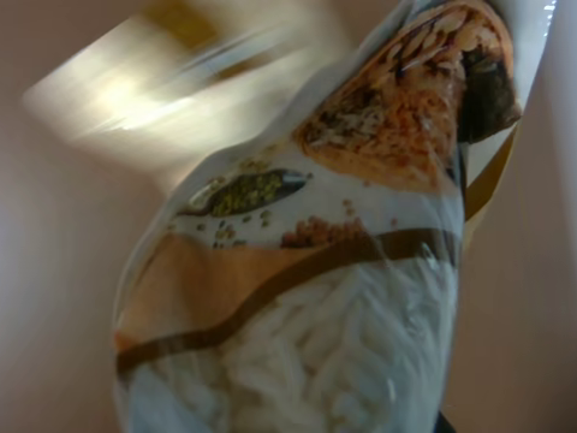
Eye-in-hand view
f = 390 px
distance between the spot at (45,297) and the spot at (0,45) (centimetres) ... 10
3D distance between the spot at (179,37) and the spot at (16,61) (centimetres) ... 7
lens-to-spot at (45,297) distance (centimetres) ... 15
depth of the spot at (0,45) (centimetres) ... 15
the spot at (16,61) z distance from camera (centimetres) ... 15
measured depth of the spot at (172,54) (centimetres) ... 17
